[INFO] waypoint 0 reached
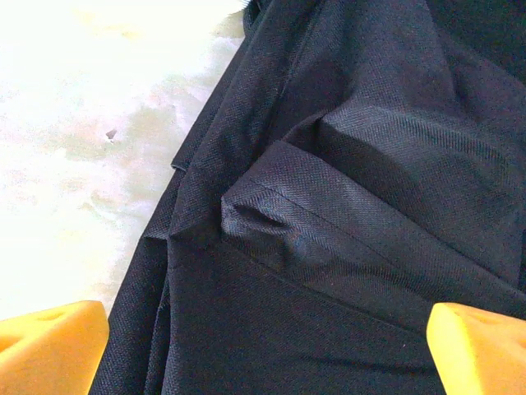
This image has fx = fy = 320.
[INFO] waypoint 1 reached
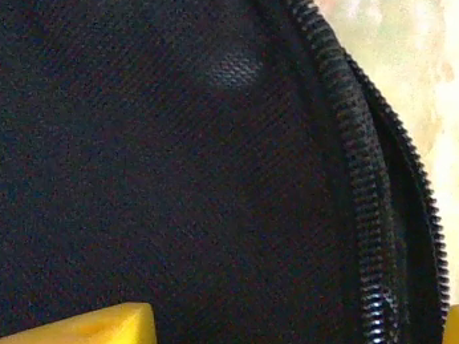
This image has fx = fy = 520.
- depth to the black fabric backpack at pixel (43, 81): 124 mm.
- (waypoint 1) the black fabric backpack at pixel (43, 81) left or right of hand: Left.
